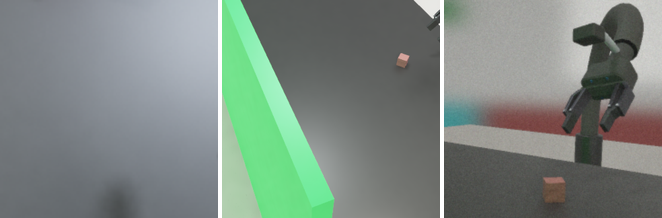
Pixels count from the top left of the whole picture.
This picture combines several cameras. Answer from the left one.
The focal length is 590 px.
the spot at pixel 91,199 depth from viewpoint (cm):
23.9
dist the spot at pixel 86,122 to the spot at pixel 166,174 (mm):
37
